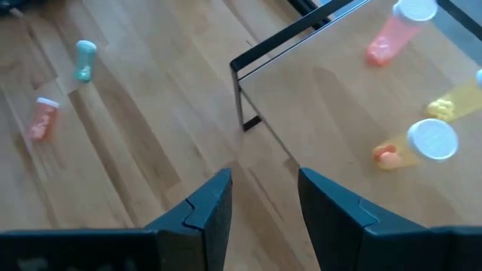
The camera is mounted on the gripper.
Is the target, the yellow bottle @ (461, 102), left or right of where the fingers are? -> right
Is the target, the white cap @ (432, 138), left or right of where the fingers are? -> right
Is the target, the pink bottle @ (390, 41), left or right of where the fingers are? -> right
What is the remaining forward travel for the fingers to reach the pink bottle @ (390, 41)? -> ~12.5 cm
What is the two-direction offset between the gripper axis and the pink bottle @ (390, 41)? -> right 11.2 cm, up 5.9 cm
